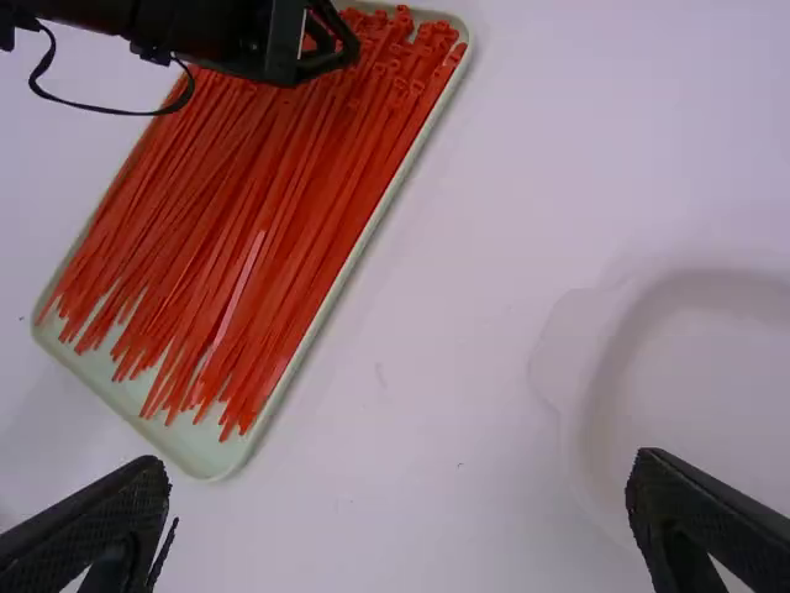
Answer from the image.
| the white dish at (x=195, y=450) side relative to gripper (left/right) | left |
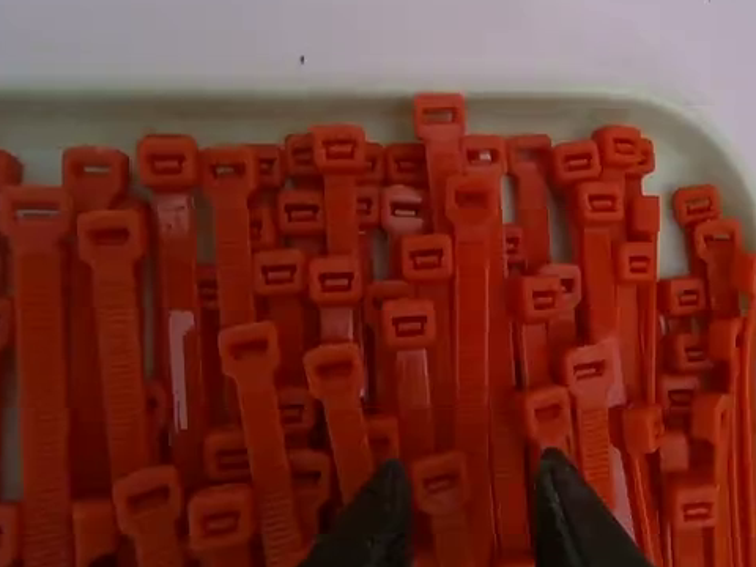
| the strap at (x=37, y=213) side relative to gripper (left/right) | left |
